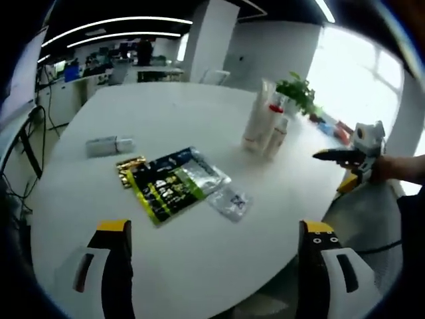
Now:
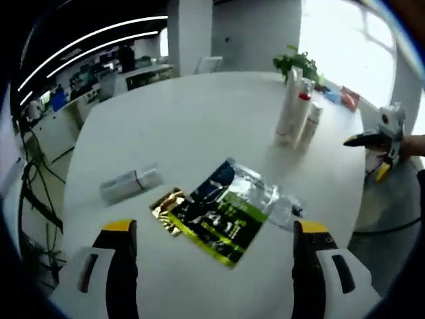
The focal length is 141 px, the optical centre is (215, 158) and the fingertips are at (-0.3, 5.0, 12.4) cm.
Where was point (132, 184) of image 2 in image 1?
[110, 145]
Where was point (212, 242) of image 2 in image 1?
[150, 199]
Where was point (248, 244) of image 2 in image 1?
[177, 211]
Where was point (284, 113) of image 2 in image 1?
[252, 120]
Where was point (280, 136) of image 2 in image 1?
[247, 141]
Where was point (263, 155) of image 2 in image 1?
[226, 152]
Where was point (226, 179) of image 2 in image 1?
[183, 160]
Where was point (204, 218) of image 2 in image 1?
[152, 181]
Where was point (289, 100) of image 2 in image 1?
[257, 107]
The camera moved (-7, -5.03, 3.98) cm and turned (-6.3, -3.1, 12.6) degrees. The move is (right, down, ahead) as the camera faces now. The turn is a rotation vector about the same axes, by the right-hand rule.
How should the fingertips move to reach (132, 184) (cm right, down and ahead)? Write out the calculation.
Match in image 1: (110, 145)
Lens distortion: large, but it mostly cancels out here
Corrected for the turn = (110, 145) rotated by (6.3, 3.1, -12.6) degrees = (119, 152)
Disparity in y = 152 − 184 = -32 px
Pixels from centre = 152 − 158 = -6 px
Depth = (focal length × move down − pixels from centre × move ahead) / disparity = (141 × (-5.03) − (-6) × 3.98) / (-32) = (-709.23 − (-23.88)) / (-32) = -685.35 / (-32) = 21.4 cm
Right of the camera ≈ -14.7 cm
Down from the camera ≈ 4.5 cm
Offset = (right, down, depth) − fingertips = (-14.7, 4.5, 21.4) − (-0.3, 5.0, 12.4) = (-14.4, -0.5, 9.0) cm
Between the fingers? no
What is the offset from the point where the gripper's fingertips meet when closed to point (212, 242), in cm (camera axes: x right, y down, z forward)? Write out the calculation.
Match in image 1: (150, 199)
Lens distortion: too large to triangulate
Estimated depth ≈ 16.5 cm
Right of the camera ≈ -0.4 cm
Down from the camera ≈ 11.2 cm
Offset = (right, down, depth) − fingertips = (-0.4, 11.2, 16.5) − (-0.3, 5.0, 12.4) = (-0.1, 6.2, 4.1) cm
Between the fingers? no
